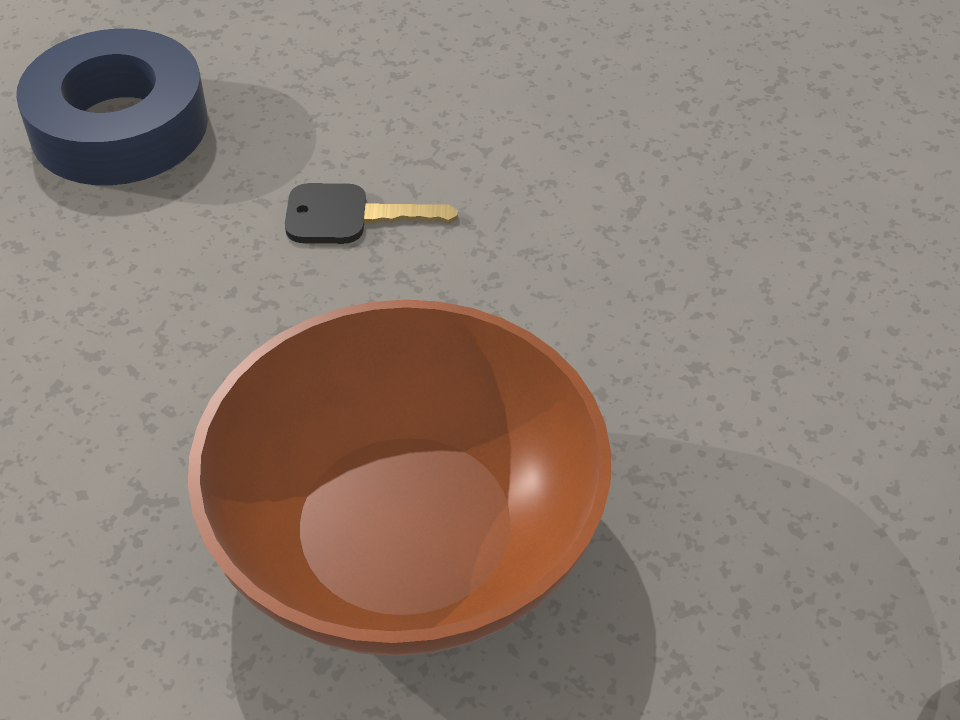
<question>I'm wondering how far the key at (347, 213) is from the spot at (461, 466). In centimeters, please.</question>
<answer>11.0</answer>
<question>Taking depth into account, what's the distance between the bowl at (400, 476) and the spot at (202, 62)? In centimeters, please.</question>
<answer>20.7</answer>
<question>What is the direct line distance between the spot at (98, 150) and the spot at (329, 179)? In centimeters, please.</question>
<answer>7.6</answer>
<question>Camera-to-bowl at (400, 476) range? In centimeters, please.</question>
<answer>38.0</answer>
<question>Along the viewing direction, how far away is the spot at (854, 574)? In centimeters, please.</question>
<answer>36.5</answer>
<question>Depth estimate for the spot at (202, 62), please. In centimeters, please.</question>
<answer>50.6</answer>
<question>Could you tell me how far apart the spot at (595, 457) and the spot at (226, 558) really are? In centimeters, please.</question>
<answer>9.6</answer>
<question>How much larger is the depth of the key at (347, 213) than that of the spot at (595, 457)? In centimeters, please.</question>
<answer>9.9</answer>
